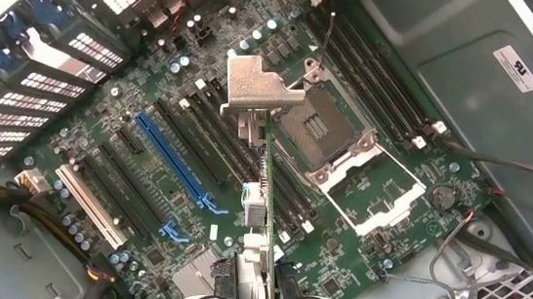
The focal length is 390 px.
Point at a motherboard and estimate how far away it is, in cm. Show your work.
Pixel: (147, 149)
Opposite edges: (114, 266), (392, 50)
Size in pixels = √((392 - 114)² + (266 - 50)²) = 352 px
Actual size ≈ 30.5 cm
Depth = focal length · actual size / size in pixels = 390 · 30.5 / 352 = 33.8 cm
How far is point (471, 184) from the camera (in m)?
0.328
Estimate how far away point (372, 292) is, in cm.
35.3
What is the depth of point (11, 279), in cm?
26.0
